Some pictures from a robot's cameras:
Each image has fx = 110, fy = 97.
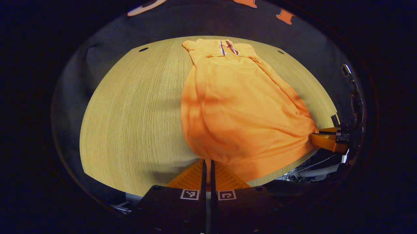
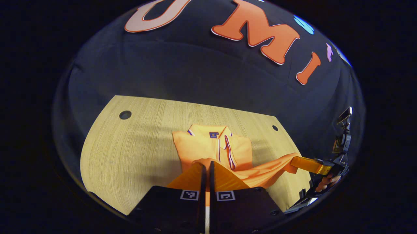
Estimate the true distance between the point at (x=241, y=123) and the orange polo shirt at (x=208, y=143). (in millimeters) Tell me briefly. Close to 236 mm.
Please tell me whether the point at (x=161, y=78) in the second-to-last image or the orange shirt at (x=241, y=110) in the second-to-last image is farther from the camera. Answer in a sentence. That would be the point at (x=161, y=78) in the second-to-last image.
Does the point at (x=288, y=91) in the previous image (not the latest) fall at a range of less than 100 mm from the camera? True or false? False.
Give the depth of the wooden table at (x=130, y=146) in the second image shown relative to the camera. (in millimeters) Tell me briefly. About 262 mm from the camera.
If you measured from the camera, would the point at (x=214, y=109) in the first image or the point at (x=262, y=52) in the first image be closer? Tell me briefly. the point at (x=214, y=109) in the first image
